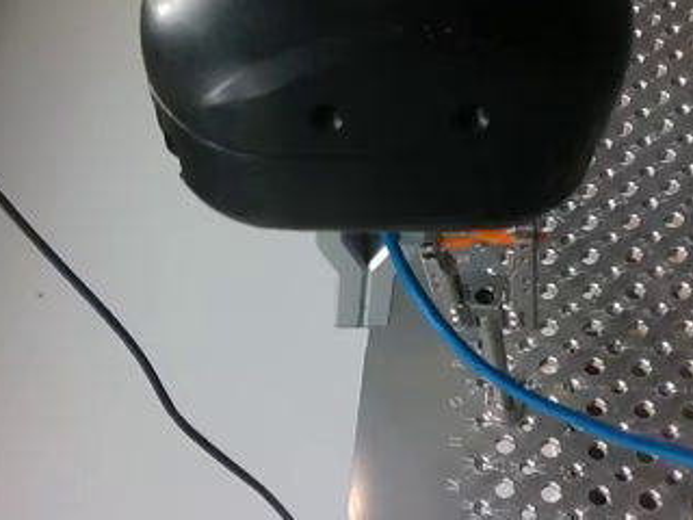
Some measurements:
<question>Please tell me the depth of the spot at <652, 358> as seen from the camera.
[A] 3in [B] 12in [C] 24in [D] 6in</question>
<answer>[B]</answer>
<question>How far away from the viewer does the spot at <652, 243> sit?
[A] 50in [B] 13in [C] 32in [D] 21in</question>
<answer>[B]</answer>
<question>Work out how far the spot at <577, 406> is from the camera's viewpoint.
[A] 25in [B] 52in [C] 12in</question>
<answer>[C]</answer>
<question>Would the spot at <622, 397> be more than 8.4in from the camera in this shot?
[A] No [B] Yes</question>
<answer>[B]</answer>
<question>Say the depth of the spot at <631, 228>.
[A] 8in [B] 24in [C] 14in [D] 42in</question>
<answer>[C]</answer>
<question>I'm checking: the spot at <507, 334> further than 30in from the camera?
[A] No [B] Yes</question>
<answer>[A]</answer>
